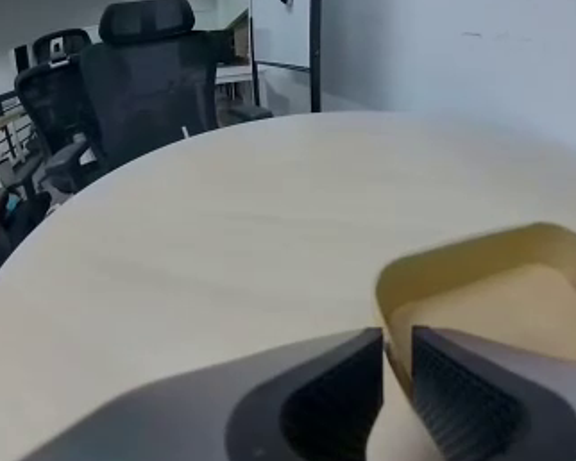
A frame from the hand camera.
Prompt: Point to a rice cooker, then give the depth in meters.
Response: No rice cooker in view, so I can't say.

Prompt: Can you see the table?
Response: Yep.

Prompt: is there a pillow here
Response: Nope.

